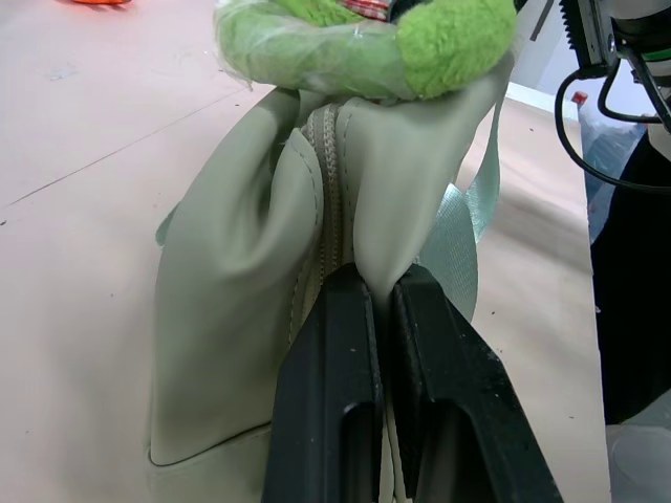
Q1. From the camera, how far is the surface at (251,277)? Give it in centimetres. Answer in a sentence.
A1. The surface at (251,277) has a depth from the camera of 8.7 centimetres.

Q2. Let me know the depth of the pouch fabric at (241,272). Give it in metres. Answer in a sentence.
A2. From where the picture was taken, the pouch fabric at (241,272) is about 0.086 metres away.

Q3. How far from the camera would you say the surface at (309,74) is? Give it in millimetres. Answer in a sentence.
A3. The range from the camera to the surface at (309,74) is 100 millimetres.

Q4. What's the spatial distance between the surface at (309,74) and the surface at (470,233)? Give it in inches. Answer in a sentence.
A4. A straight line from the surface at (309,74) to the surface at (470,233) would be 2.6 inches long.

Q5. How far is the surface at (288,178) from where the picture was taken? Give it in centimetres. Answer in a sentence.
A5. The surface at (288,178) appears at a camera distance of 9.2 centimetres.

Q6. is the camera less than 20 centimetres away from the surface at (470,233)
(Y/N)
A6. Y

